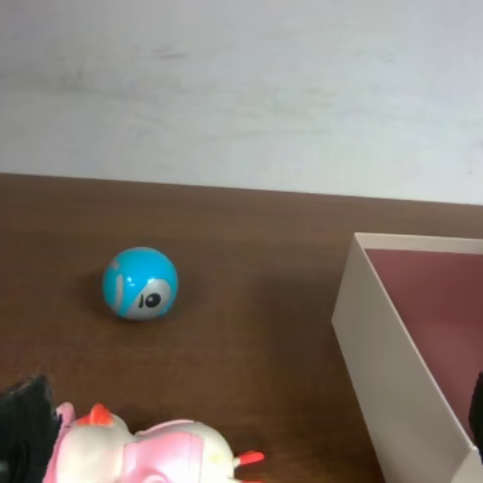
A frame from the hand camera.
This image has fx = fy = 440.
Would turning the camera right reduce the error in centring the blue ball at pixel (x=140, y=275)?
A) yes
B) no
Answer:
B) no
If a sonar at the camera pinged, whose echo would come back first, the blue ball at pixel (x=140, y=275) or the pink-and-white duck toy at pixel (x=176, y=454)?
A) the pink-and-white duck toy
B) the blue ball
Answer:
A) the pink-and-white duck toy
